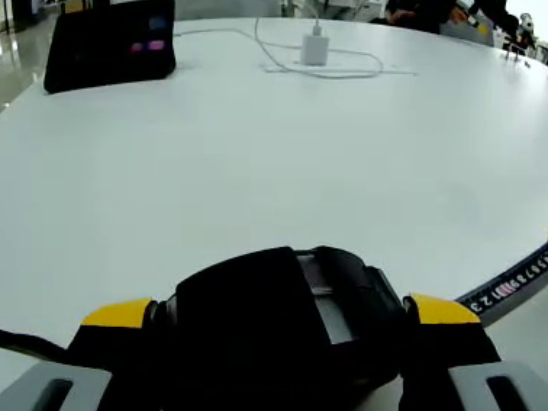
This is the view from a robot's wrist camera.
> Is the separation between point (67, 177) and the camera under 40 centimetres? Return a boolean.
True
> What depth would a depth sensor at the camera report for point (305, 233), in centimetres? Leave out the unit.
20.8
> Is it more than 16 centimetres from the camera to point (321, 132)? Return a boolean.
True
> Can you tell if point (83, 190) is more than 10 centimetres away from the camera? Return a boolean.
True
